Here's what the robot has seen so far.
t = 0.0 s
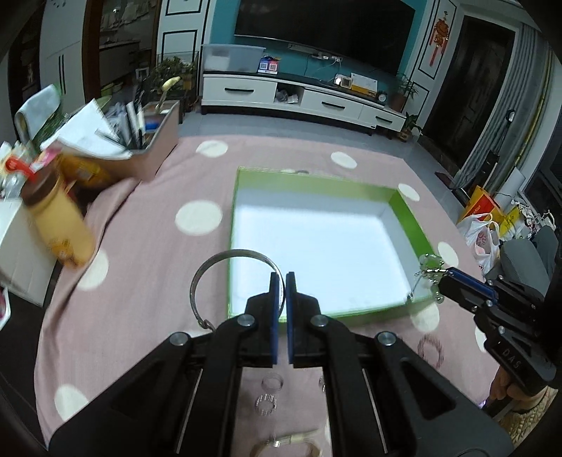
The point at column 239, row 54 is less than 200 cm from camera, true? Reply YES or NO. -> YES
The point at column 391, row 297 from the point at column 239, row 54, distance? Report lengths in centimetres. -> Approx. 178 cm
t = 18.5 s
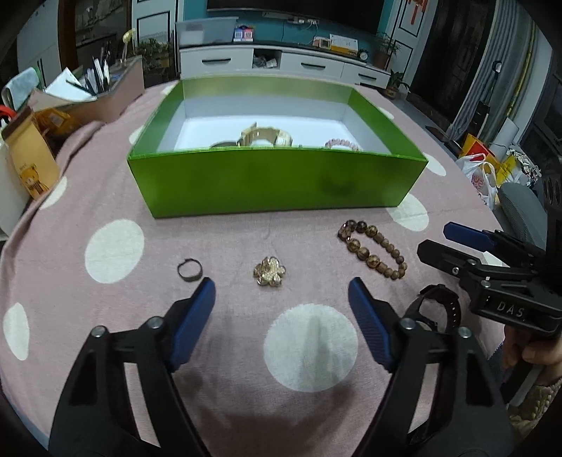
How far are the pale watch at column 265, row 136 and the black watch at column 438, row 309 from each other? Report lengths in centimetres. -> Approx. 28 cm
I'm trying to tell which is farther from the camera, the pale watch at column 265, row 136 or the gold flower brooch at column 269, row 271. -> The pale watch
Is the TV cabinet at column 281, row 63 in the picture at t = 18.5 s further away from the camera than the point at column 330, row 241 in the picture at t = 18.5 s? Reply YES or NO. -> YES
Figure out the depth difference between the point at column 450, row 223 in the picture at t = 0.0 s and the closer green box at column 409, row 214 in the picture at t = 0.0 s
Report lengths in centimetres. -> Approx. 14 cm
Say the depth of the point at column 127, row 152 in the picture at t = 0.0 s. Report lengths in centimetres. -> Approx. 28 cm
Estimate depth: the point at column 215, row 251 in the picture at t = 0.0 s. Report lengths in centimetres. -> Approx. 28 cm
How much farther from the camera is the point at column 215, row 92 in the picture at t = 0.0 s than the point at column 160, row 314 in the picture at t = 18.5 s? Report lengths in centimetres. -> 131 cm
